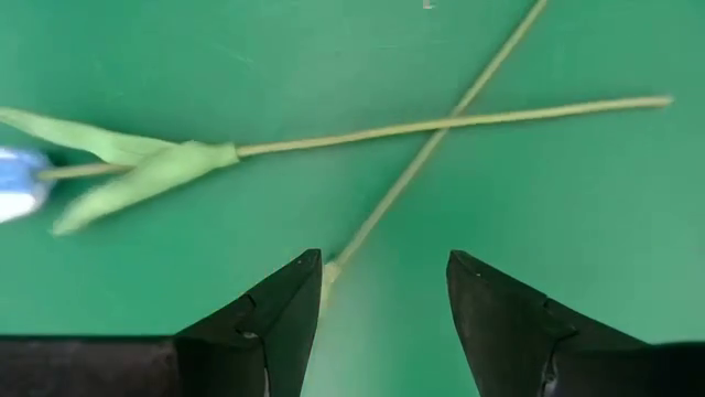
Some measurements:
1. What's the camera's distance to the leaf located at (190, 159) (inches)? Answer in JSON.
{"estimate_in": 6}
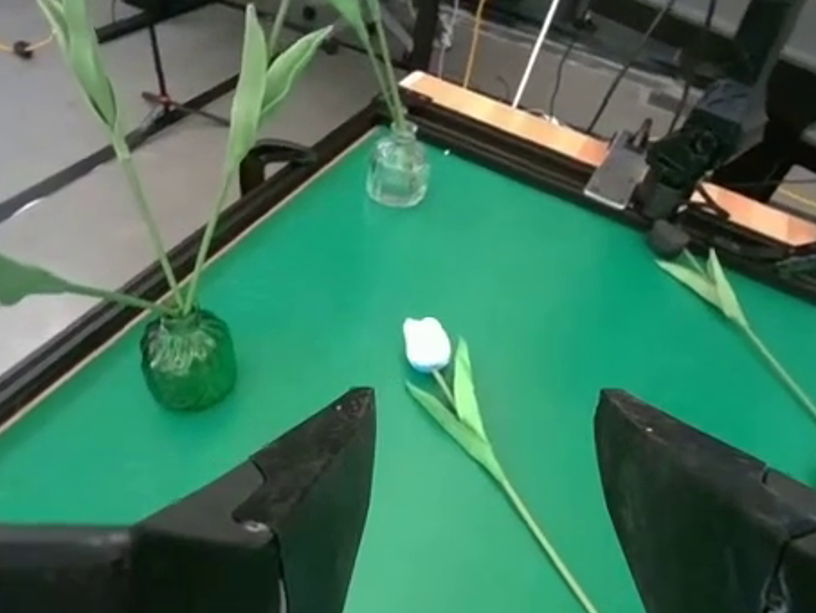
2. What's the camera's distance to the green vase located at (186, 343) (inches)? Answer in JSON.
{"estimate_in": 16}
